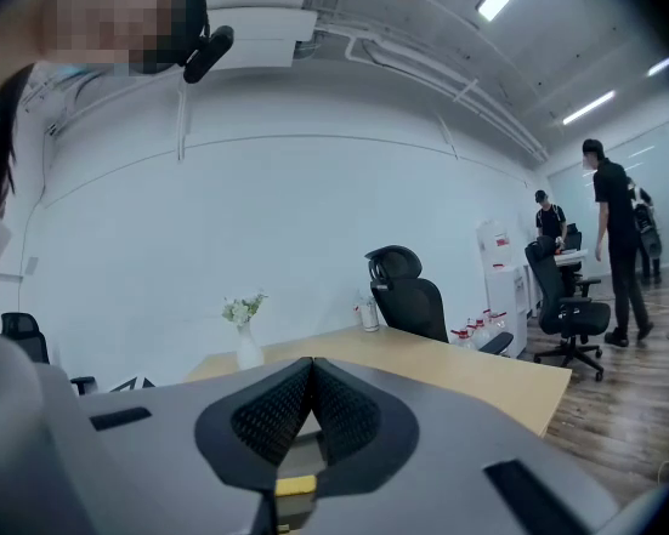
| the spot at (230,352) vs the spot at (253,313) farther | the spot at (230,352) |
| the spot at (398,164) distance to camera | 140.1 cm |
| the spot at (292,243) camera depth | 104.8 cm |
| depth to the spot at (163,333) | 75.5 cm |
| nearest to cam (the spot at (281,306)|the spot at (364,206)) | the spot at (281,306) |
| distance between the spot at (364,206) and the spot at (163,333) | 150.4 cm |
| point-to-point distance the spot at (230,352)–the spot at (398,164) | 181.7 cm |
